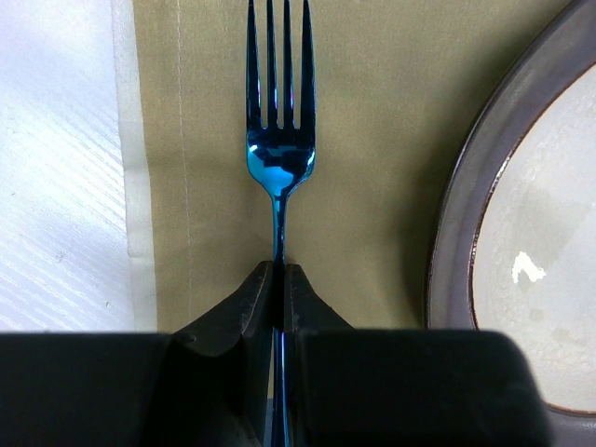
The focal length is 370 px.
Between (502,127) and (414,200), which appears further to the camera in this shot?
(414,200)

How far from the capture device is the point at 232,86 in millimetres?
127

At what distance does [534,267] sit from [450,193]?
0.065 metres

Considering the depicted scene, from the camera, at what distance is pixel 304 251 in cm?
14.7

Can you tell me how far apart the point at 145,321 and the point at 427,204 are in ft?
0.408

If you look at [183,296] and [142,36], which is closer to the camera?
[142,36]

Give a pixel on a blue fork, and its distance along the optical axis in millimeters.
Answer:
(279,140), 124 millimeters

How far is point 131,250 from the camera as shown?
139mm

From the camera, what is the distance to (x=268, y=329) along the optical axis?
118 mm

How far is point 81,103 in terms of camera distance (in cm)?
12.3

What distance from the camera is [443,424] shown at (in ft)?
0.096

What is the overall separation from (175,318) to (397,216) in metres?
0.099

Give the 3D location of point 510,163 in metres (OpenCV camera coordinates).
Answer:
(0.083, -0.025, 0.138)

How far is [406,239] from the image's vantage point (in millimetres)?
151

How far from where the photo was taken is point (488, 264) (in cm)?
15.0

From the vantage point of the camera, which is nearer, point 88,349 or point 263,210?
point 88,349

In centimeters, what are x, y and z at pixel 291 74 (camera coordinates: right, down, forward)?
(-0.1, -5.2, 12.1)

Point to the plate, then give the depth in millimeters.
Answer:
[466,233], 135 millimeters

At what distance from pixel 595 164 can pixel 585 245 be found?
3.5 centimetres
